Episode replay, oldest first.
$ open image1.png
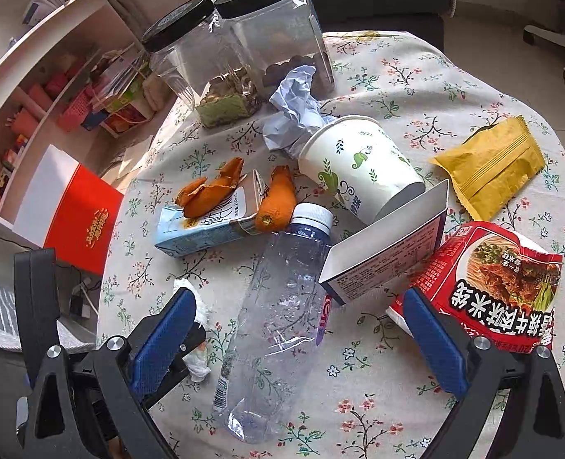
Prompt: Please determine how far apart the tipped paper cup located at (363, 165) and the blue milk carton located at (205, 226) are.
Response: 5.4 inches.

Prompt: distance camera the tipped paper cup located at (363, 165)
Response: 6.4 inches.

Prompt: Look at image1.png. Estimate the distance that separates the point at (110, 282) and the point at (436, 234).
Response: 14.7 inches.

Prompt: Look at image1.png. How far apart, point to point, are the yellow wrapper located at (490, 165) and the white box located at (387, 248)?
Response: 5.2 inches.

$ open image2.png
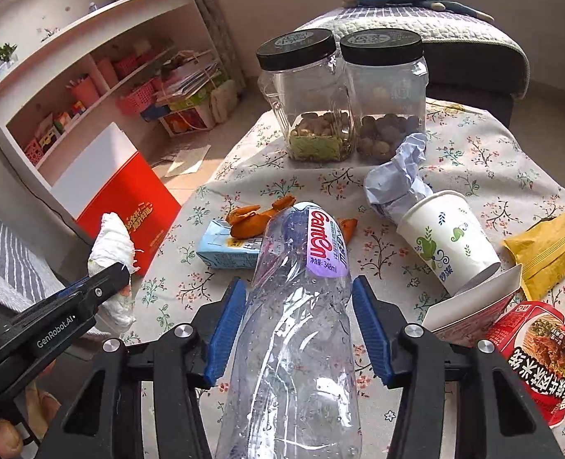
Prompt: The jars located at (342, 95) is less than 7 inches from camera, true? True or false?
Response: False.

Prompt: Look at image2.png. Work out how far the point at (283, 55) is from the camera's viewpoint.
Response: 8.4 inches.

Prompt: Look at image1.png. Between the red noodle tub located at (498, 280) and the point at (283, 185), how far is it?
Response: 7.0 inches.

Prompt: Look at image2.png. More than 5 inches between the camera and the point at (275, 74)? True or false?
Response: True.

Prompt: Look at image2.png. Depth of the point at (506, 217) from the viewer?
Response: 7.8 inches.

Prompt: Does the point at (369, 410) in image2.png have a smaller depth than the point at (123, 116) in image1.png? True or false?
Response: True.

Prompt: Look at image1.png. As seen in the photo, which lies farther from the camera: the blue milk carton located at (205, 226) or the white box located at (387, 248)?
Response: The blue milk carton.

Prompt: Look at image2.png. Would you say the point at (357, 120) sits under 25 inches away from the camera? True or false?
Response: True.

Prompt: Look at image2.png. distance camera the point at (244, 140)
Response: 17.3 inches.

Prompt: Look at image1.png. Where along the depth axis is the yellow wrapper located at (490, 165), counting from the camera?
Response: 6.1 inches.

